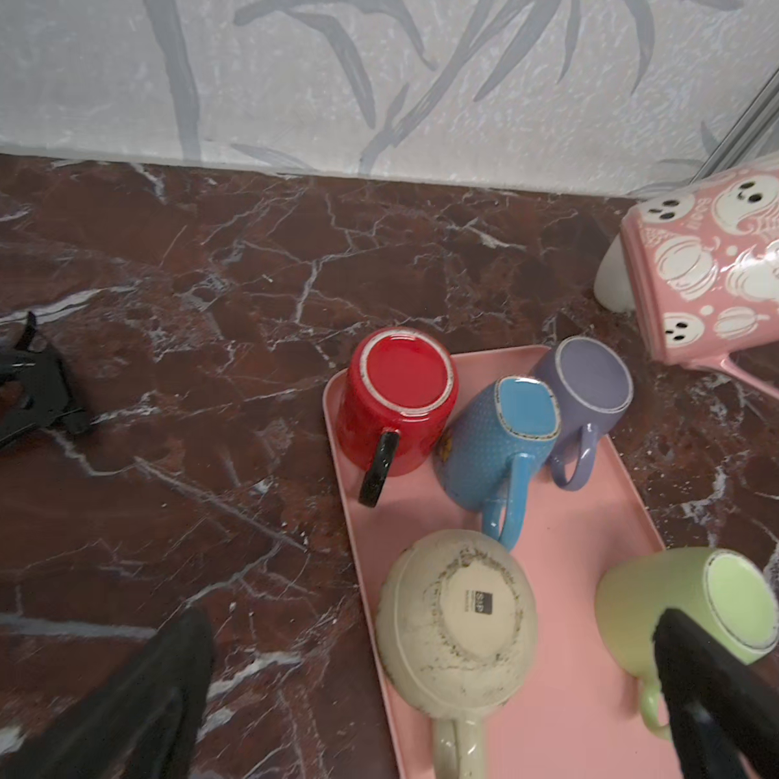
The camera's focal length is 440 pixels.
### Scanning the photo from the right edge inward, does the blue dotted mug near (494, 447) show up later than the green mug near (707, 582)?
yes

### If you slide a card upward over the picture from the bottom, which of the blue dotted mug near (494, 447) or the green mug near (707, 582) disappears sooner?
the green mug

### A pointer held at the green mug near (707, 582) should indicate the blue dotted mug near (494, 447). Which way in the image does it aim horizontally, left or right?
left

